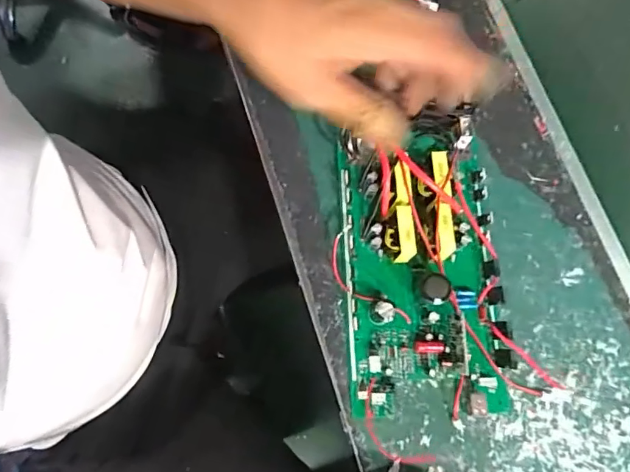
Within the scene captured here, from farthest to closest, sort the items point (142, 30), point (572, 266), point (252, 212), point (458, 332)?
point (142, 30) > point (252, 212) > point (572, 266) > point (458, 332)

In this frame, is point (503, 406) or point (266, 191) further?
point (266, 191)

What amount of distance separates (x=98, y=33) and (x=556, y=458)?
1.374 m

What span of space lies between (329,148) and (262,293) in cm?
66.2

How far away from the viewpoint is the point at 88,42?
1.258 metres

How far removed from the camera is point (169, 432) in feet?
1.743

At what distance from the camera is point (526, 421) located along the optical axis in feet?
1.308

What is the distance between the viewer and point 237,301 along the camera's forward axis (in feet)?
3.555

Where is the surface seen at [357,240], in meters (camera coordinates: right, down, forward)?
(0.038, 0.004, 0.426)

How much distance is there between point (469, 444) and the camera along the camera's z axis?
0.392 meters

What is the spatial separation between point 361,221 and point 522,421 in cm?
21.2

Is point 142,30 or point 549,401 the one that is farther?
point 142,30

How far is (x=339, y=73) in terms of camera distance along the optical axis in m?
0.280

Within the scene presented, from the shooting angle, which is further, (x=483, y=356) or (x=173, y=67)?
(x=173, y=67)

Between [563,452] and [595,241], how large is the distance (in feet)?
0.611

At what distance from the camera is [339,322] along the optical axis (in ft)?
1.349

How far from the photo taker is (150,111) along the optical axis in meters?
1.211

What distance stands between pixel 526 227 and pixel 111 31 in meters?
1.234

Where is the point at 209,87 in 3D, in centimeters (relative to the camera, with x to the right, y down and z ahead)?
(-26.5, -37.4, 120.3)

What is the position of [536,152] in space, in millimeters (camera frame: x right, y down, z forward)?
(211, -80, 463)

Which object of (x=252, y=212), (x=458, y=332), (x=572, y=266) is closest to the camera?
(x=458, y=332)

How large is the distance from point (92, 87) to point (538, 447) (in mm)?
1243

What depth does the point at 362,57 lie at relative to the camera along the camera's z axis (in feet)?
0.895
